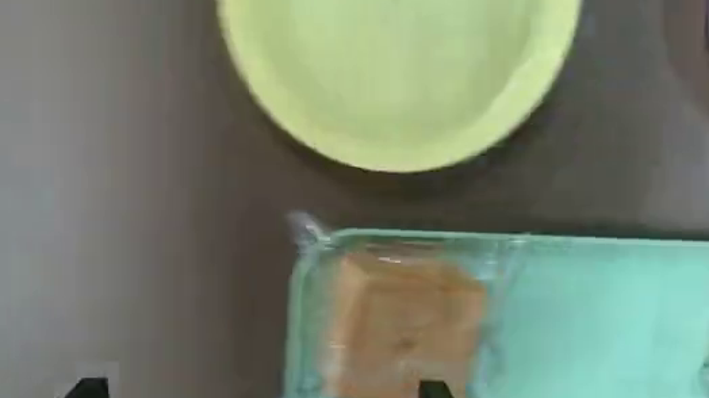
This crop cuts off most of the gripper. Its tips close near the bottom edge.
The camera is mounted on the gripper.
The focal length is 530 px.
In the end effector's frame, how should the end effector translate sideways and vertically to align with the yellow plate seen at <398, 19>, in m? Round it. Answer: It's 0.06 m to the right and 0.14 m up.
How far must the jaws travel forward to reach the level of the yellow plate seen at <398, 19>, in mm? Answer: 142 mm more.
